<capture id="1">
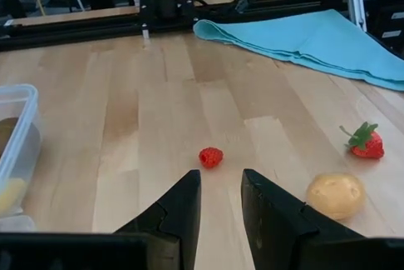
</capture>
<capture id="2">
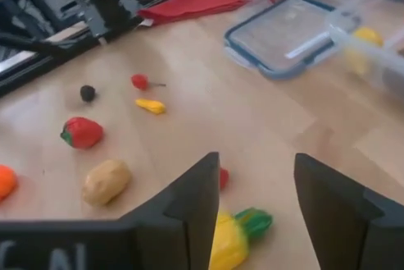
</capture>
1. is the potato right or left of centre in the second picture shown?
Left
